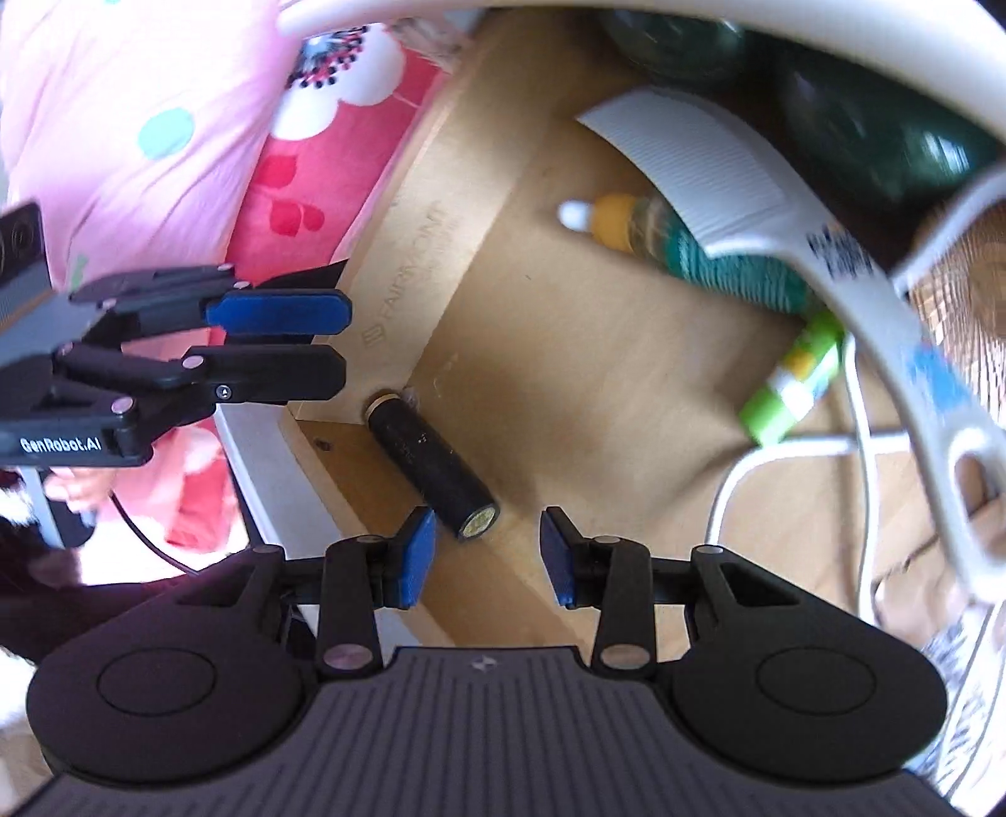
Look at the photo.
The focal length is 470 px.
**Question:** Determine whether the black tube near (448,486) is wider than 2in.
**Answer:** No.

**Question:** Distance from the drawer near (588,381) to the black tube near (448,486)?
**Answer:** 2.8in.

**Question:** Distance of the drawer near (588,381) from the lens?
**Answer:** 7.4in.

